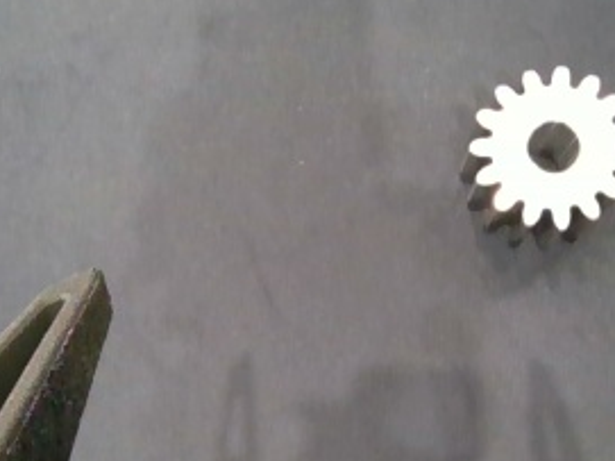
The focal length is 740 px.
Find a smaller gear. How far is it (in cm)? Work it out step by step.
Location: (534, 185)
Edge pixels: (541, 233), (564, 66)
Apparent size = √((564 - 541)² + (233 - 66)²) = 169 px
Physical size ≈ 5.5 cm
Depth = focal length × physical size / apparent size = 740 × 5.5 / 169 = 24.1 cm
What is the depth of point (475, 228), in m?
0.26
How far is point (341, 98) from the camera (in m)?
0.26
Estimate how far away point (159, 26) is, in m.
0.27
